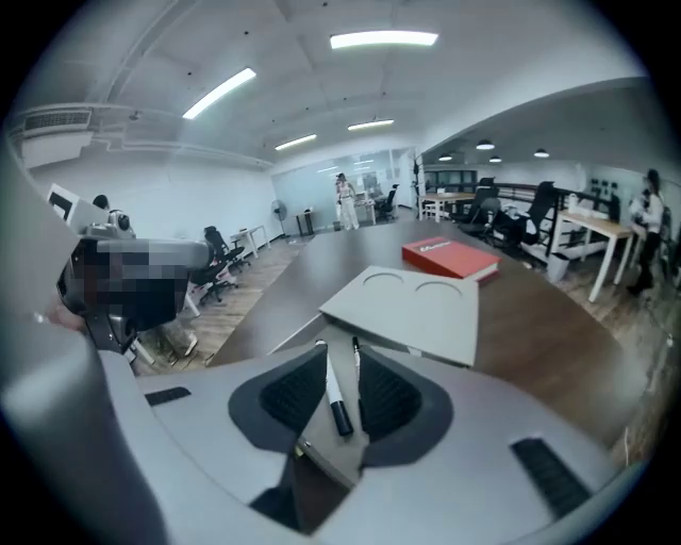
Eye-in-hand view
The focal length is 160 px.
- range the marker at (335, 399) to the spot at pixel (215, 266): 2.98m.
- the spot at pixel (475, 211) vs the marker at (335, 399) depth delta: 1.82m.
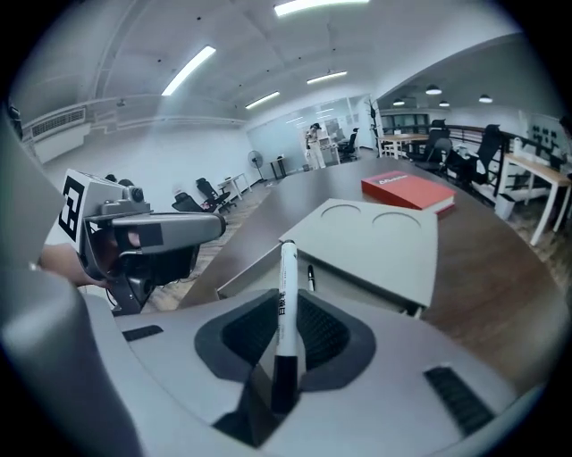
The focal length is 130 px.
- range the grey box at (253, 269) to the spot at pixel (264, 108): 6.28m.
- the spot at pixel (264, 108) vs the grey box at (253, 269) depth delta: 4.03m.
